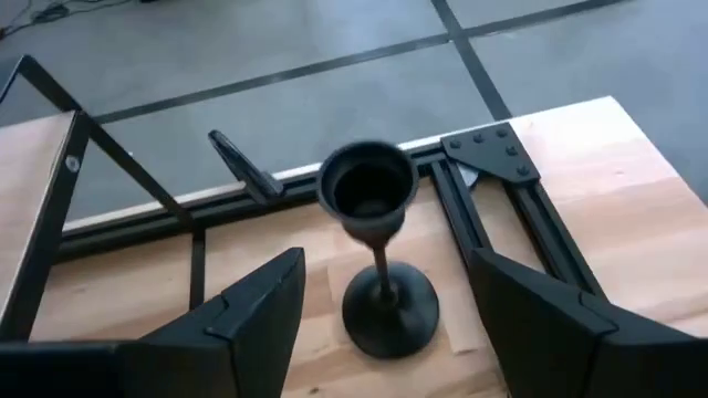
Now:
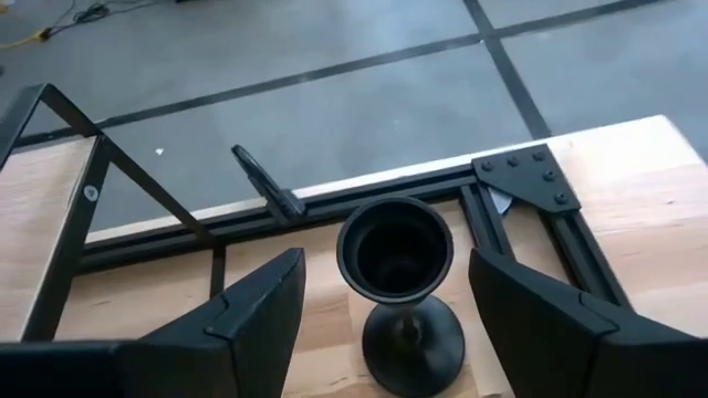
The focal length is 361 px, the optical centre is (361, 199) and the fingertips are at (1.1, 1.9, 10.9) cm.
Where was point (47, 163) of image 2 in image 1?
[26, 136]
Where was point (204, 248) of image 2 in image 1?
[184, 232]
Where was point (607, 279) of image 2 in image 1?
[568, 245]
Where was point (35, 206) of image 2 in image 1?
[15, 176]
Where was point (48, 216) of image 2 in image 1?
[29, 184]
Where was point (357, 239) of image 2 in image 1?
[333, 180]
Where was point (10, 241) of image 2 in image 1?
out of view
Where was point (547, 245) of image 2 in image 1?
[511, 214]
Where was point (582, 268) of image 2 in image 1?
[544, 235]
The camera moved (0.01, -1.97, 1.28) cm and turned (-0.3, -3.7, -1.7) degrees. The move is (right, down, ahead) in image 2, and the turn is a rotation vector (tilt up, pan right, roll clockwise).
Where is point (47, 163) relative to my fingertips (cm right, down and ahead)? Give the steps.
Same point in image 1: (26, 136)
Lens distortion: small
Corrected for the turn = (26, 136) rotated by (0.3, 3.7, 1.7) degrees = (69, 128)
Disparity in y = 128 − 163 = -35 px
Pixels from centre = 128 − 199 = -71 px
Depth = (focal length × move down − pixels from centre × move ahead) ÷ disparity = (361 × (-1.97) − (-71) × 1.28) ÷ (-35) = (-711.17 − (-90.88)) ÷ (-35) = -620.29 ÷ (-35) = 17.7 cm
Right of the camera ≈ -15.7 cm
Down from the camera ≈ -1.8 cm
From the fingertips = (right, down, depth) − fingertips = (-15.7, -1.8, 17.7) − (1.1, 1.9, 10.9) = (-16.8, -3.7, 6.8) cm
If I closed now, would that point be between the fingertips? no
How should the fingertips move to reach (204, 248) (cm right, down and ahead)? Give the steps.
Same point in image 1: (184, 232)
Lens distortion: small
Corrected for the turn = (184, 232) rotated by (0.3, 3.7, 1.7) degrees = (211, 224)
Disparity in y = 224 − 248 = -24 px
Pixels from centre = 224 − 199 = 25 px
Depth = (focal length × move down − pixels from centre × move ahead) ÷ disparity = (361 × (-1.97) − 25 × 1.28) ÷ (-24) = (-711.17 − 32) ÷ (-24) = -743.17 ÷ (-24) = 31.0 cm
Right of the camera = (x − centre x) × depth ÷ focal length = (204 − 361) × 31.0 ÷ 361 = -13.5 cm
Down from the camera = (y − centre y) × depth ÷ focal length = (248 − 199) × 31.0 ÷ 361 = 4.2 cm
From the fingertips = (right, down, depth) − fingertips = (-13.5, 4.2, 31.0) − (1.1, 1.9, 10.9) = (-14.6, 2.3, 20.1) cm
If I closed now, would that point be between the fingertips? no
